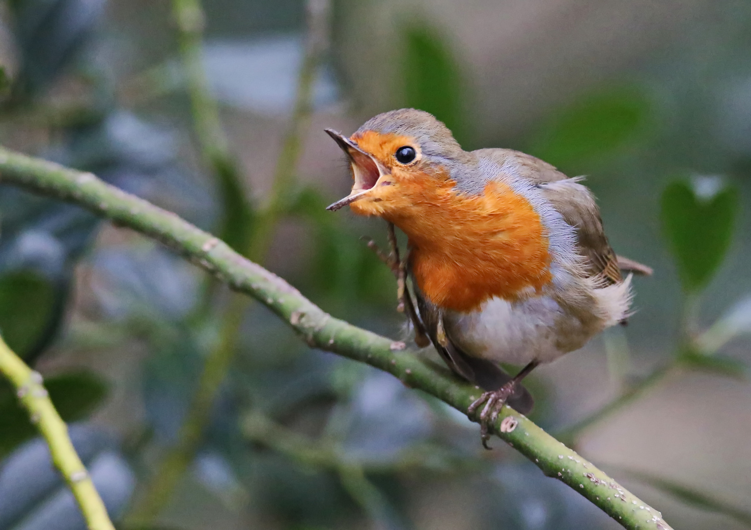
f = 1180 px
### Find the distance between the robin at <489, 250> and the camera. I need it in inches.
~11.2 in

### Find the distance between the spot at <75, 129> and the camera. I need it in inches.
~15.3 in

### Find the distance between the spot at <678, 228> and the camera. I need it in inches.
~12.6 in

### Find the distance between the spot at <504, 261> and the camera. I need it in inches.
~11.3 in

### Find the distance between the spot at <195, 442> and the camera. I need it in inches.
~14.7 in

